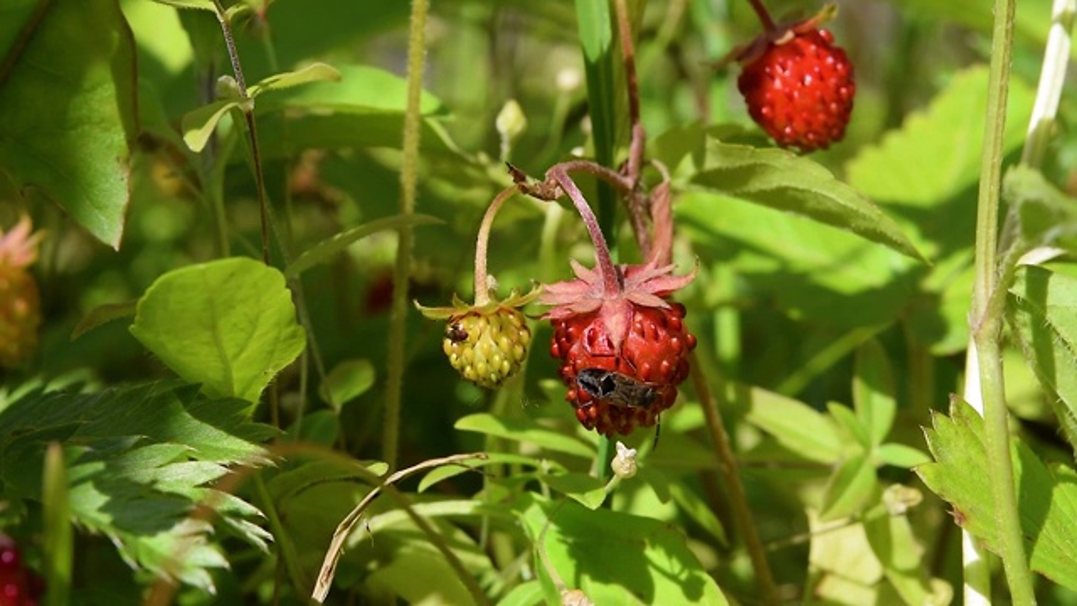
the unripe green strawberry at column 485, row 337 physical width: 0.3 inches
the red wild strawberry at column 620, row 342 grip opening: 0.5 inches
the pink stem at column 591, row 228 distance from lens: 7.6 inches
